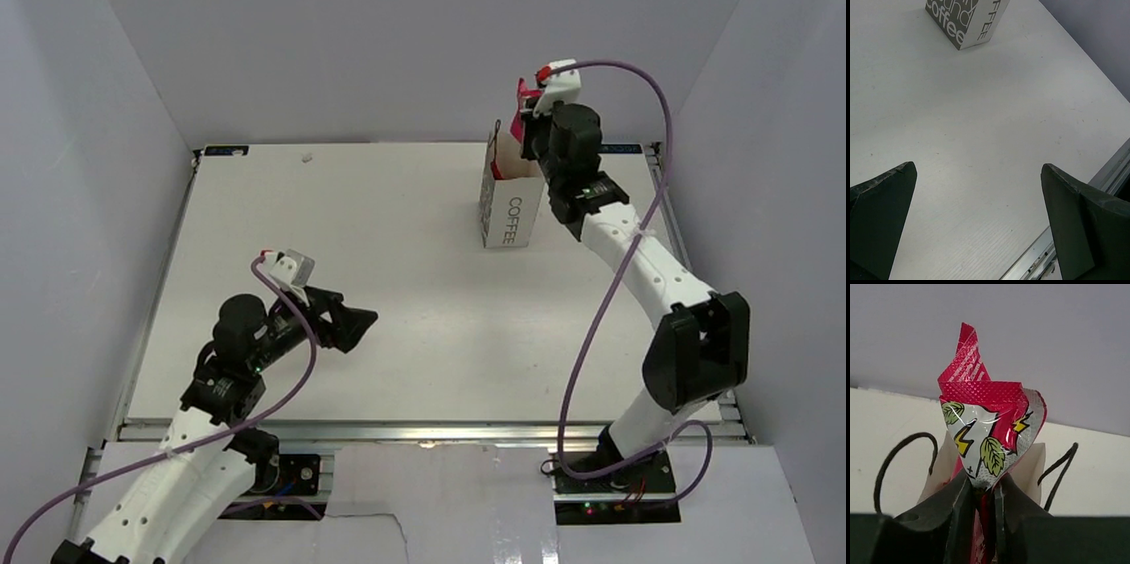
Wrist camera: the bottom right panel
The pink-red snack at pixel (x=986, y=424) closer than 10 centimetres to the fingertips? yes
